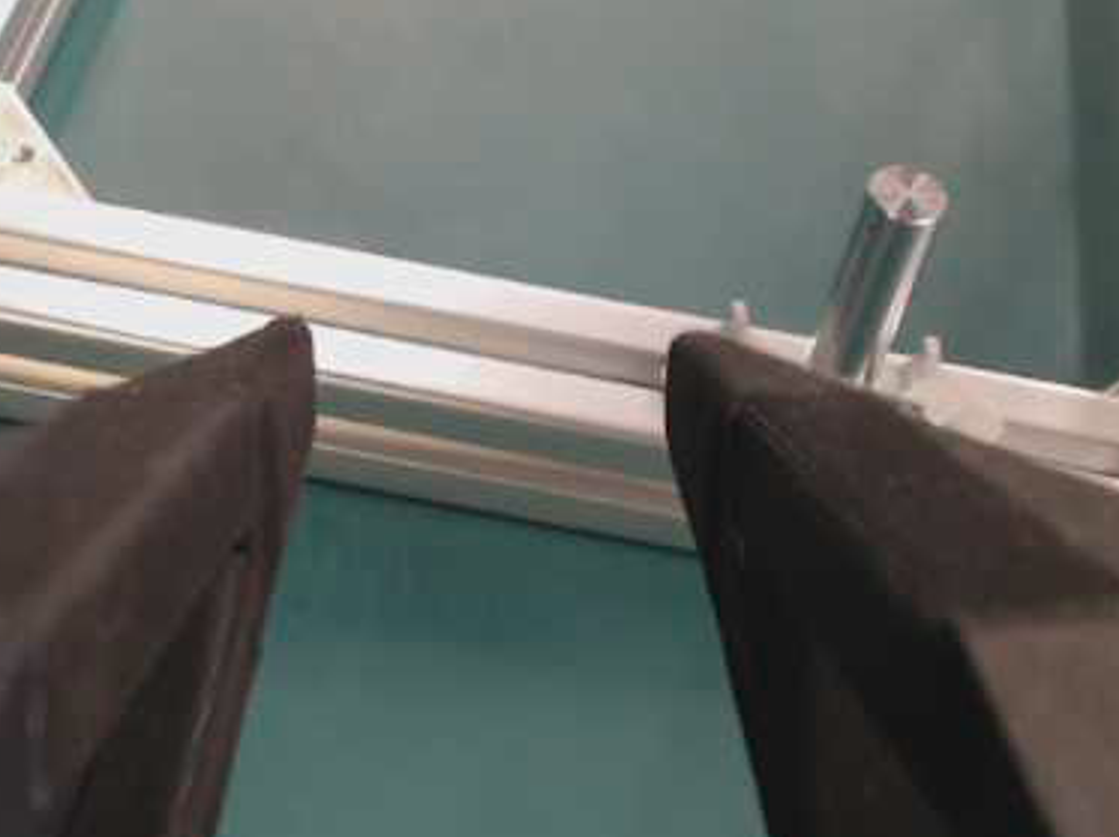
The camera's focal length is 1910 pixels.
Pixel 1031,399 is 25 mm above the table.
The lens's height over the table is 282 mm.
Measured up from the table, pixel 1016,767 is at 228 mm.
